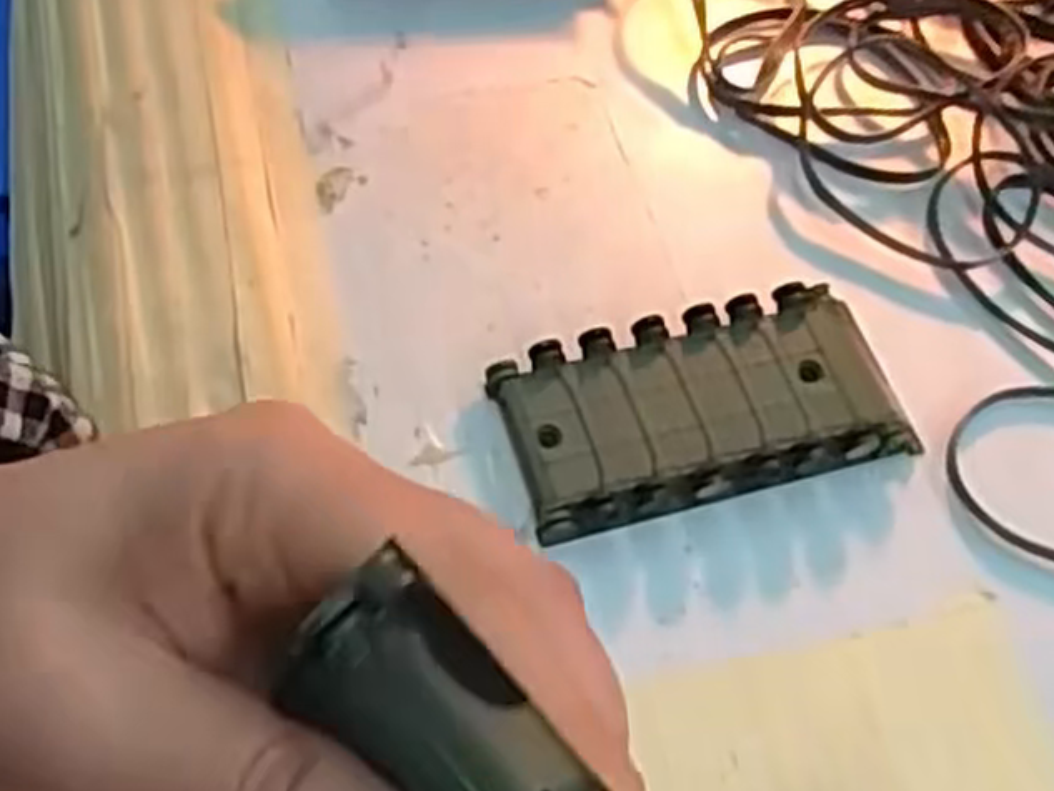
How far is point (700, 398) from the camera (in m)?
0.28
